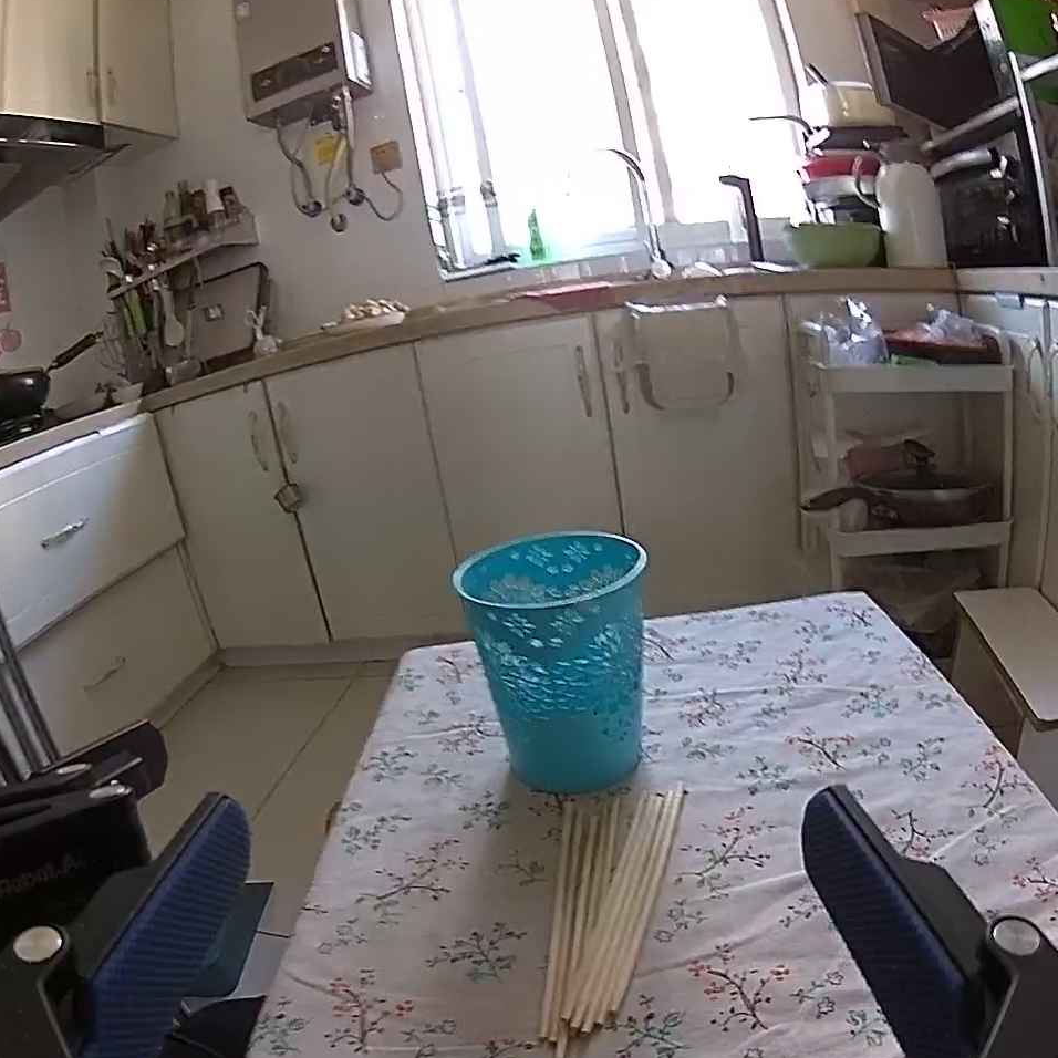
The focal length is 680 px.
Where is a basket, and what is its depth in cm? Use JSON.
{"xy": [555, 610], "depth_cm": 41.4}
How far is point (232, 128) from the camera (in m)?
1.57
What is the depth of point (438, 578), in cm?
153.7
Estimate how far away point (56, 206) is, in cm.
157.2
